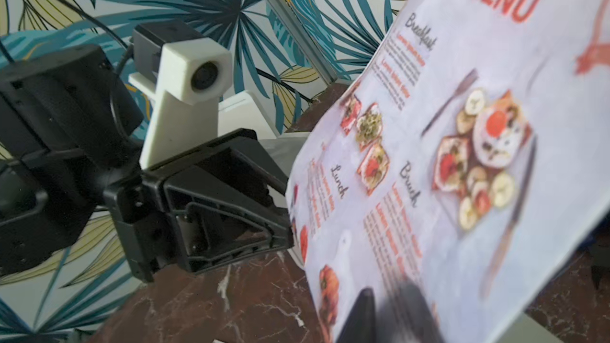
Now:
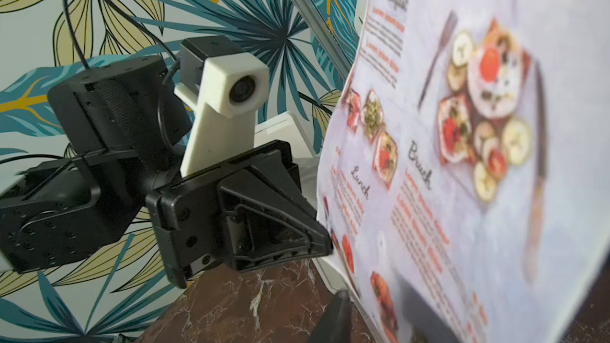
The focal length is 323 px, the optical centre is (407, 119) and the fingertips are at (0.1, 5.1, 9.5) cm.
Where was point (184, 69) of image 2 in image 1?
[139, 56]
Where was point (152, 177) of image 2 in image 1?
[106, 175]
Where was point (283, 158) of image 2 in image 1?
[249, 145]
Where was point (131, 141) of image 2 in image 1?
[75, 139]
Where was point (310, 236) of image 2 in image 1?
[270, 229]
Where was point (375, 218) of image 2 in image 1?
[345, 217]
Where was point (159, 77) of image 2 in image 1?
[100, 69]
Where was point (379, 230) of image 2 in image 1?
[346, 229]
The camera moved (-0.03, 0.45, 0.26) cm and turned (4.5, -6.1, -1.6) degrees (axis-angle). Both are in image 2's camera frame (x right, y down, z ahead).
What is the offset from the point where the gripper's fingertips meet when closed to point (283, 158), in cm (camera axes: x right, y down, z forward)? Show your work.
Same point in image 1: (249, 145)
Lens distortion: small
With the camera's turn undone = (249, 145) rotated by (-4.5, 6.1, 1.6) degrees = (288, 165)
Disparity in y = 165 - 158 = 7 px, too small to triangulate
Estimated depth ≈ 26.2 cm
Right of the camera ≈ -10.1 cm
Down from the camera ≈ 2.9 cm
From the fingertips = (right, down, depth) - fingertips = (-10.1, 2.9, 26.2) - (0.1, 5.1, 9.5) = (-10.2, -2.2, 16.7) cm
If I closed now, would that point be between the fingertips? no
